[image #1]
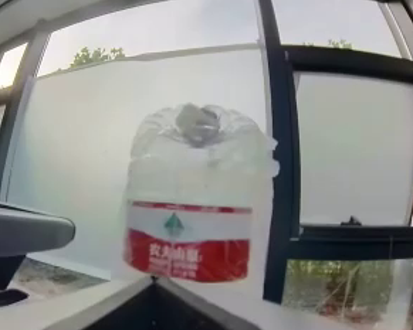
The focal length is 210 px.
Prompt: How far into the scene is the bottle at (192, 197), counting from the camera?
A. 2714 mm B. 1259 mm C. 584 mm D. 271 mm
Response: D.

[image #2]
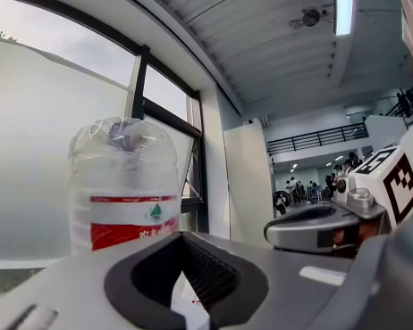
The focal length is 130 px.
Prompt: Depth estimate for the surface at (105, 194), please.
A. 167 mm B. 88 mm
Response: A.

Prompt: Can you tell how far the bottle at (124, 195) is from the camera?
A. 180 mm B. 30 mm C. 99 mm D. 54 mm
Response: A.

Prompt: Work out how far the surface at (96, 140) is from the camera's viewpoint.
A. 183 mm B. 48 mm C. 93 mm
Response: A.

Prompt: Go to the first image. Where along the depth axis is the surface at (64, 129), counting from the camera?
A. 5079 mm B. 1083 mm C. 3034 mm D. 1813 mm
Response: B.

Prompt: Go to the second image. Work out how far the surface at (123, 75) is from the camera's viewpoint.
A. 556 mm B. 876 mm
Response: B.

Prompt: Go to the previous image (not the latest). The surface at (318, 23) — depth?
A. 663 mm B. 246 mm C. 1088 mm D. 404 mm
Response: C.

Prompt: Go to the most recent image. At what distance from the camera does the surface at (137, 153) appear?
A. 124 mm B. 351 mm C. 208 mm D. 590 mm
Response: C.

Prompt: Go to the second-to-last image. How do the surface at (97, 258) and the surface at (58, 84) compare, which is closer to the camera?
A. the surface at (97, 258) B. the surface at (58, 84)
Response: A.

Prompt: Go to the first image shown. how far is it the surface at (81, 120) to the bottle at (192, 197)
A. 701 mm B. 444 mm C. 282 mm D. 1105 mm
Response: D.

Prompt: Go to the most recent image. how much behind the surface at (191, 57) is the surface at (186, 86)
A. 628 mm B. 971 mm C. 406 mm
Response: C.

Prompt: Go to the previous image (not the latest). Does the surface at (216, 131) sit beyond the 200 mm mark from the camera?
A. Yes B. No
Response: A.

